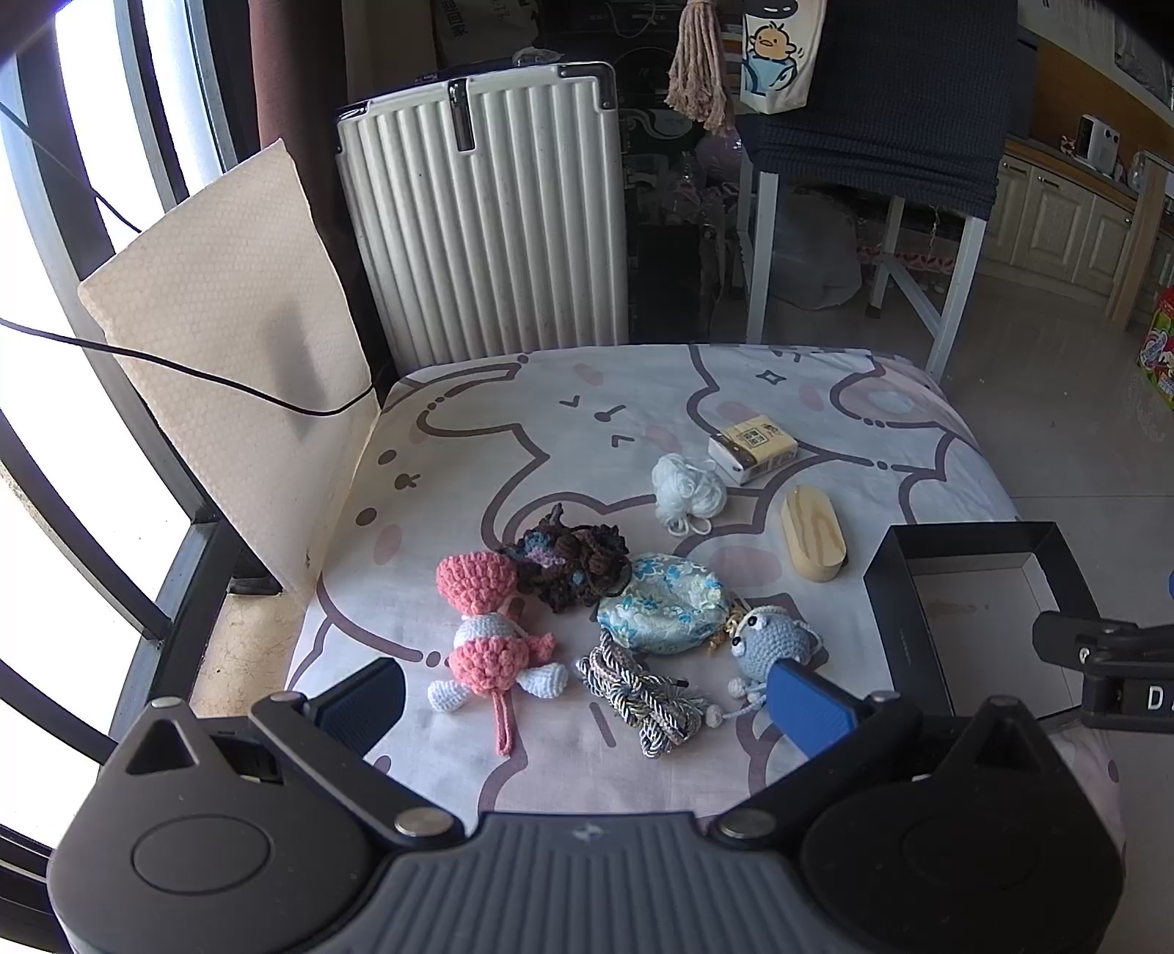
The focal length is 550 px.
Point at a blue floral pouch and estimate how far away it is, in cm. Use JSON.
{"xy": [674, 604], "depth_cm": 40.2}
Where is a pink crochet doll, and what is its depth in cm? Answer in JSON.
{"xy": [495, 654], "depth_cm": 36.6}
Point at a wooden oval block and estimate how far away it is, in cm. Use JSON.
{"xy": [817, 548], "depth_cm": 42.8}
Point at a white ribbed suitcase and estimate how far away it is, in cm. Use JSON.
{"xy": [483, 187], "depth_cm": 54.4}
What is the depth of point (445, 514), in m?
0.519
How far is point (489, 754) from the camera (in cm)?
36.4
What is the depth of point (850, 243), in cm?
101.3
